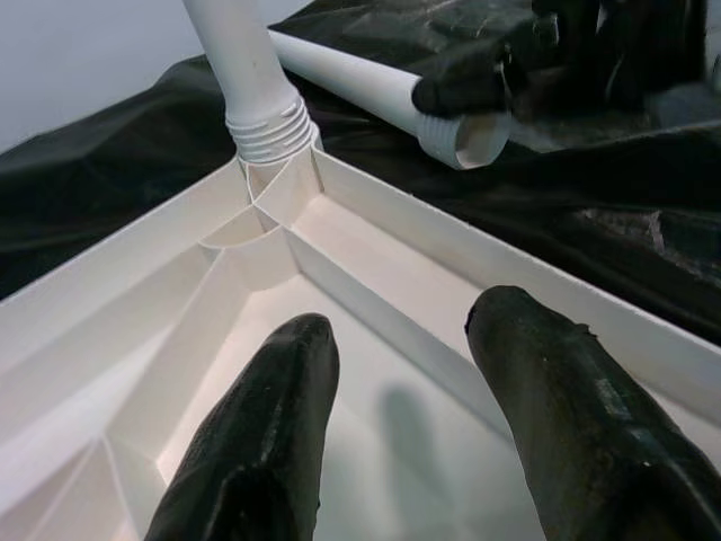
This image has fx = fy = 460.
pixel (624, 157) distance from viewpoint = 247 millimeters
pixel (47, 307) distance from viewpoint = 210 millimeters
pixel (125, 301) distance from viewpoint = 224 millimeters
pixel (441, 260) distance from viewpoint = 216 millimeters
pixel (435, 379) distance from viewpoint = 183 millimeters
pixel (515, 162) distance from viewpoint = 260 millimeters
